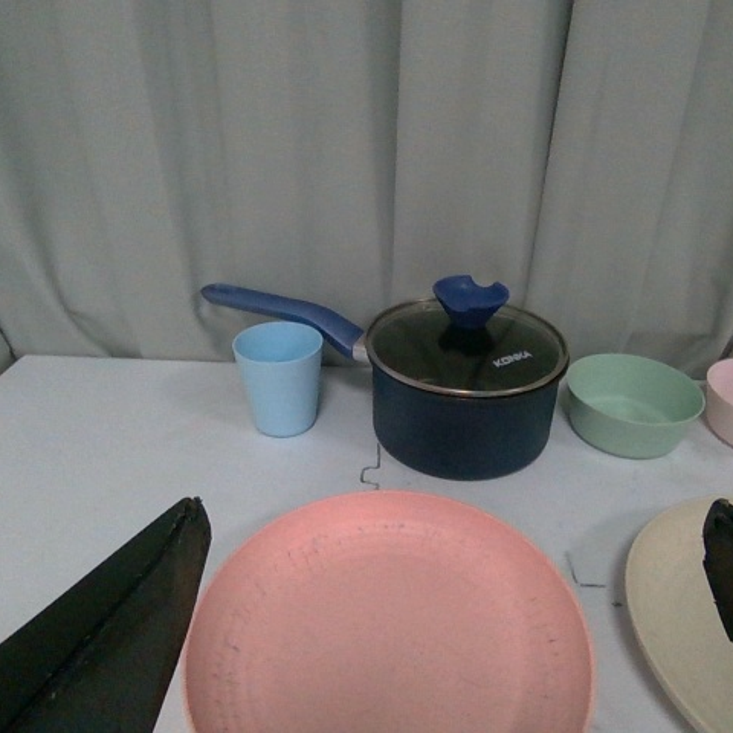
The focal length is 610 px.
the pink plate @ (385,611) from gripper fingertips: 0.315 meters
the light blue cup lateral offset from jaws: Left 0.093 meters
